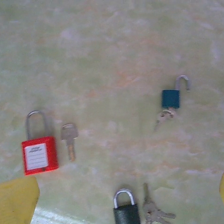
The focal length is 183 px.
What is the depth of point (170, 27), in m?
0.281
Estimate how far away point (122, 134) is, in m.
0.257
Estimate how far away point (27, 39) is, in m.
0.289
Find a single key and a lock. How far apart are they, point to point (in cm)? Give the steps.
Single key: at (69, 140), depth ≈ 25.9 cm
Lock: at (40, 154), depth ≈ 23.7 cm
Difference across the image ≈ 3.5 cm
Depth difference = 25.9 - 23.7 = 2.2 cm
Distance = √(difference across the image² + depth difference²) = √(3.5² + 2.2²) = 4.1 cm
